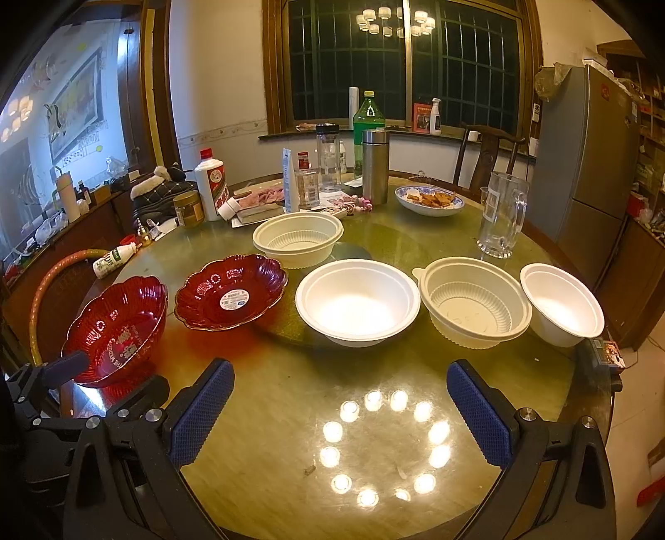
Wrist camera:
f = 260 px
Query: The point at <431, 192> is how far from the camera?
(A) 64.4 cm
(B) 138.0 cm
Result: A
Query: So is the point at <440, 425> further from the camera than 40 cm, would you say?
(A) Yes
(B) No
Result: B
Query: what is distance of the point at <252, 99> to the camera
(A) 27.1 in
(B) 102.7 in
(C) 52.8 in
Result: C
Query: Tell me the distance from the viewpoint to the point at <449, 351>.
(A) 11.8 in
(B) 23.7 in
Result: A
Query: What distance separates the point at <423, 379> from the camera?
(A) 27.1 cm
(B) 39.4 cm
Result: A
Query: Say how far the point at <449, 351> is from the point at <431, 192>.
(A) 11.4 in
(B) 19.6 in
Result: B
